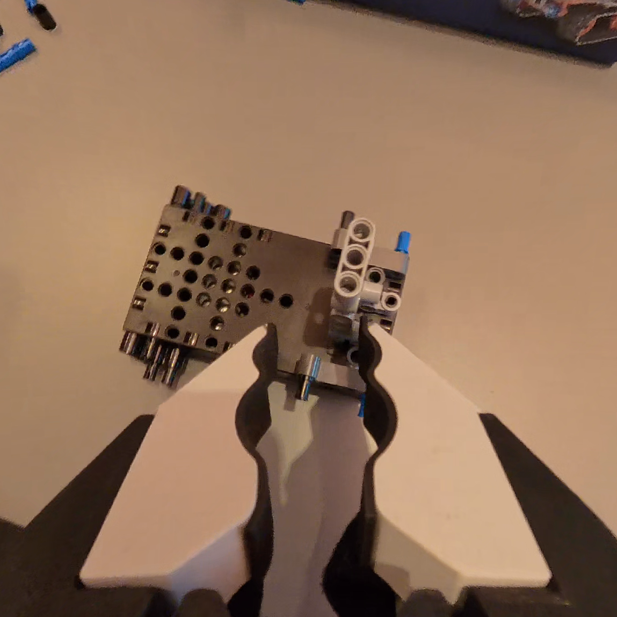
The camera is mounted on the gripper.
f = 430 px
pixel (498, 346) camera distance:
19 centimeters.
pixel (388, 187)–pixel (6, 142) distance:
19 centimeters.
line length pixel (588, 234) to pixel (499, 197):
5 centimeters.
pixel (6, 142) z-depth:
23 centimeters.
